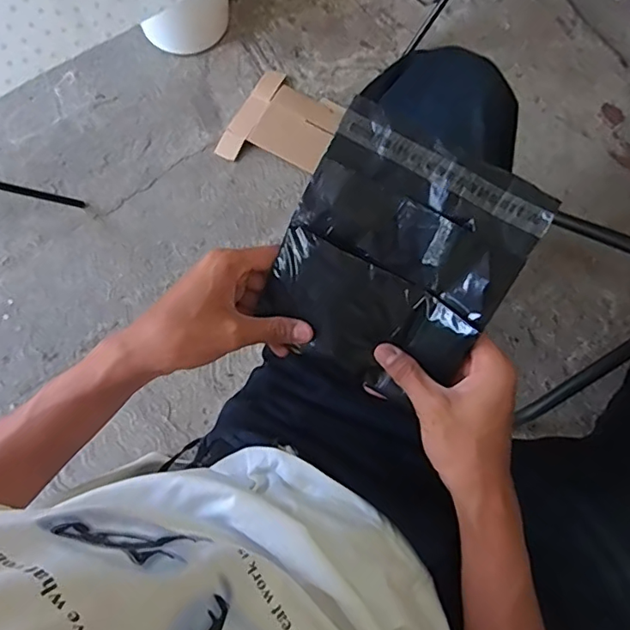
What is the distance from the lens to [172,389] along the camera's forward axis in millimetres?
1004

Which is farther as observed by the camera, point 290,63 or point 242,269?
point 290,63

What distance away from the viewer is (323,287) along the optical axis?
16.51 inches

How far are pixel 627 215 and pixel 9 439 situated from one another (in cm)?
122.4

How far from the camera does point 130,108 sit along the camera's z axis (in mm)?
1148

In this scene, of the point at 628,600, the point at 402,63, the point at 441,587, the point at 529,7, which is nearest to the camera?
the point at 441,587

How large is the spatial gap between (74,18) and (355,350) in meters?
0.597

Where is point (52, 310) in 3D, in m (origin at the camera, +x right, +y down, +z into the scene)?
(-0.521, -0.008, 1.037)

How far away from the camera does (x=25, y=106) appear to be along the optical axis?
111.4cm

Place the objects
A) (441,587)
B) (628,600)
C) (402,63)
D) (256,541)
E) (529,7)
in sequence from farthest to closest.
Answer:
(529,7), (402,63), (628,600), (441,587), (256,541)

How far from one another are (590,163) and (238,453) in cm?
109.7

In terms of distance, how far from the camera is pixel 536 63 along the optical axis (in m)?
1.218

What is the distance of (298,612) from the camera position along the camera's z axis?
12.62 inches

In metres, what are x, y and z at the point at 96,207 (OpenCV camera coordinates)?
(-0.449, -0.219, 1.080)

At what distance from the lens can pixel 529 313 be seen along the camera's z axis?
106.7 centimetres

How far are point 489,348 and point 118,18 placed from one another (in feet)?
2.180

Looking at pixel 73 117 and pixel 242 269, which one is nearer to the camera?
pixel 242 269

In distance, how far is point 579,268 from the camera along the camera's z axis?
1146 mm

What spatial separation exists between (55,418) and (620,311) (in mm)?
1116

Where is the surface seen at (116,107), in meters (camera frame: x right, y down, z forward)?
(-0.430, -0.445, 1.143)

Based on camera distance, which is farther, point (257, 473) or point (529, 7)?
point (529, 7)

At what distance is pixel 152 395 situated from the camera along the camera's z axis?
0.995 metres

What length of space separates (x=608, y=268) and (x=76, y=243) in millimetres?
1094
